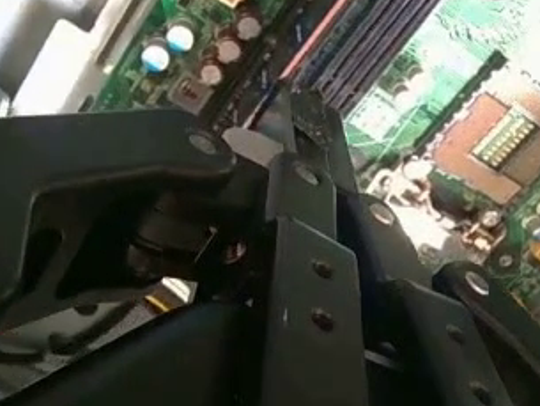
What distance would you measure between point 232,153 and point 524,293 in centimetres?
18.9

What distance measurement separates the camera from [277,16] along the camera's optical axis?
0.197 metres

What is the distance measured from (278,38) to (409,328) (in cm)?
11.8

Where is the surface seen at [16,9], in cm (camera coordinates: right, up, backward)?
(-8.0, 6.1, -21.9)

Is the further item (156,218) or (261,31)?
(261,31)

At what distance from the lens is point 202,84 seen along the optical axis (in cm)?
20.9

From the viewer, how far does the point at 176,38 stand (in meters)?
0.200

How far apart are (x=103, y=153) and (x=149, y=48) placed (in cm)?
11.4

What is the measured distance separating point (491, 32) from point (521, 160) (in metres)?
0.047

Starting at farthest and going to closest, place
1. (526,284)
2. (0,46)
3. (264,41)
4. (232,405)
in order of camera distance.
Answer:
(526,284), (0,46), (264,41), (232,405)

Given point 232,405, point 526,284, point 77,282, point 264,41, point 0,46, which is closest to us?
point 232,405

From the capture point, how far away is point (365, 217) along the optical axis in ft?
0.420

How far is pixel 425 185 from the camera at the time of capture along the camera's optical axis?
0.238 metres

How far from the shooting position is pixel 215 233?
0.368ft

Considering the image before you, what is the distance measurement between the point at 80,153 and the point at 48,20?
0.146m

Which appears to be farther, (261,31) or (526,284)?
(526,284)

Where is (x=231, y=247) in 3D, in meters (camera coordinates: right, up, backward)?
(-0.006, -0.007, -0.111)

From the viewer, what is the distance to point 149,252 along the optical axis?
0.108 m

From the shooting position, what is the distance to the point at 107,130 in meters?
0.101

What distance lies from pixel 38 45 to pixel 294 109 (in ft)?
0.377

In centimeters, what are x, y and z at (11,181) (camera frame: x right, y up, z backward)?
(-3.0, 0.3, -8.2)

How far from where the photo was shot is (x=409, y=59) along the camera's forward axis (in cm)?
21.5

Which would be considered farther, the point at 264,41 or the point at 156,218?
the point at 264,41
